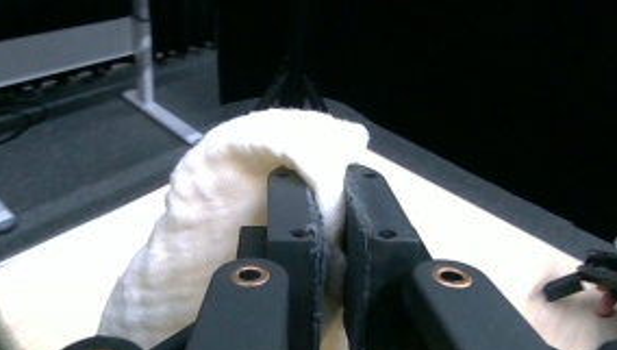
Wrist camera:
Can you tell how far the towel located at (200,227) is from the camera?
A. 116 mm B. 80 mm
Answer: A
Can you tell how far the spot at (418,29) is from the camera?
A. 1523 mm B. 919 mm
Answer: A
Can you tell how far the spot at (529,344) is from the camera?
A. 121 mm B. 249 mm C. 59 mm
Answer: C
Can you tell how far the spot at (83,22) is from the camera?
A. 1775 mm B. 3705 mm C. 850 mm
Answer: A
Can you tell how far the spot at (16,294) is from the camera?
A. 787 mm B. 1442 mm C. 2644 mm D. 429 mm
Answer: D
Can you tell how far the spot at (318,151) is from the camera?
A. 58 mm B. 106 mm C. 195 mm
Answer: B
